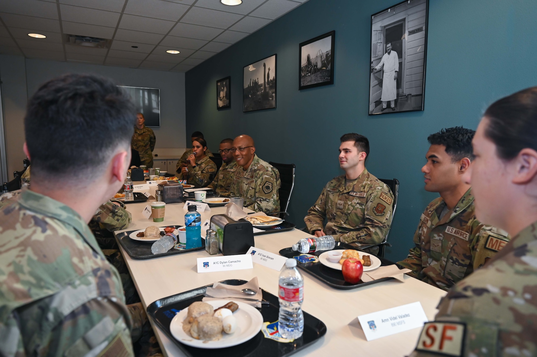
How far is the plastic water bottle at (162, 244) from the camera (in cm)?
156.2
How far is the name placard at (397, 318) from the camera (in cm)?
94.1
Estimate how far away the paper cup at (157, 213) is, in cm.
215.8
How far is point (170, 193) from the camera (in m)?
2.822
